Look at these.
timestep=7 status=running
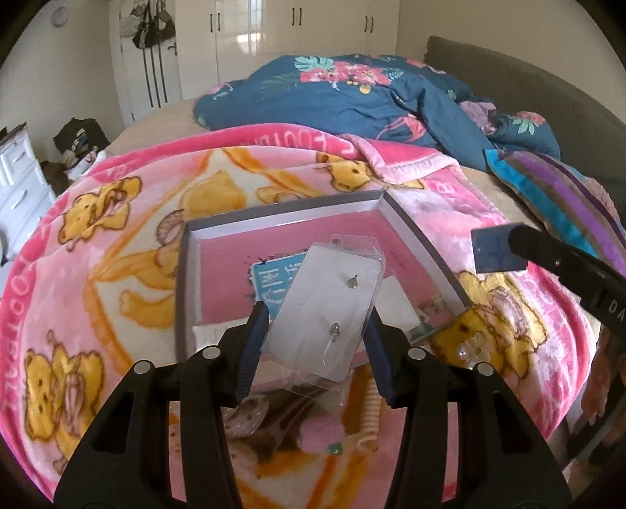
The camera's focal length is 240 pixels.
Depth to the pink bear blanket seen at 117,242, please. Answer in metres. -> It's about 0.300 m away.
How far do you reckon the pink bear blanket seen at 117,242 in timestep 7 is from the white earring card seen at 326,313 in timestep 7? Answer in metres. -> That's roughly 0.384 m.
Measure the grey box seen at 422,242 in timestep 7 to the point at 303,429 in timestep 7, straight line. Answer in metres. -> They're about 0.262 m apart.
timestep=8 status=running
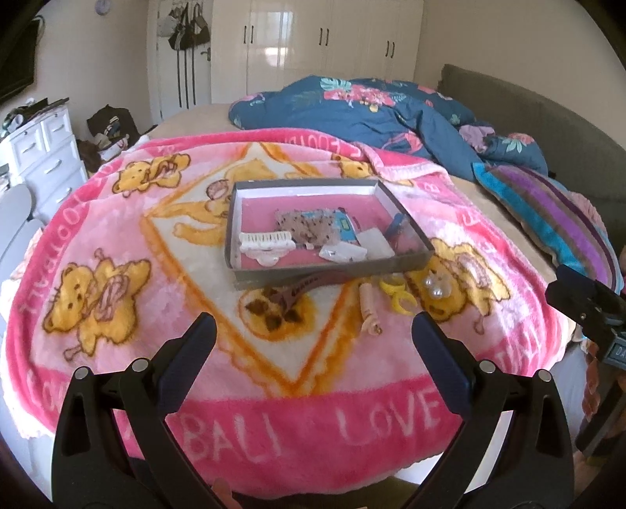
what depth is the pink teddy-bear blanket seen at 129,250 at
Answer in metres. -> About 0.315 m.
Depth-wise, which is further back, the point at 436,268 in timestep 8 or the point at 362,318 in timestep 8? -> The point at 436,268 in timestep 8, I'd say.
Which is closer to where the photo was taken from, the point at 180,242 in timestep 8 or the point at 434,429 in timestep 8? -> The point at 434,429 in timestep 8 is nearer.
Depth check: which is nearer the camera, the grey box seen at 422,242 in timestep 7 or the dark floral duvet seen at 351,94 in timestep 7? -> The grey box.
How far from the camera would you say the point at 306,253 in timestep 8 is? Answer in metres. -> The point at 306,253 in timestep 8 sits about 0.356 m away.
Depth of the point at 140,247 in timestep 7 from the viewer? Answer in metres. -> The point at 140,247 in timestep 7 sits about 0.300 m away.
